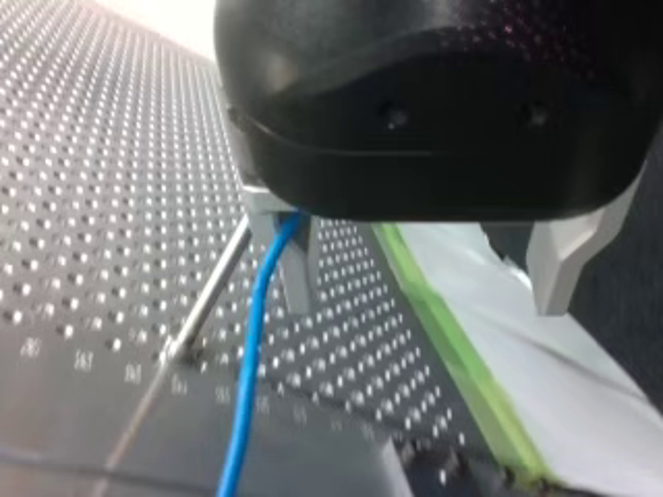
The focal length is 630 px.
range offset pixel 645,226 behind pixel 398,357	37.1 cm
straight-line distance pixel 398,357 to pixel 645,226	52.4 cm
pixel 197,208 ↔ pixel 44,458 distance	24.9 cm
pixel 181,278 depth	35.6 cm
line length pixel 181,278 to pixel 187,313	3.5 cm
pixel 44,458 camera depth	21.4 cm
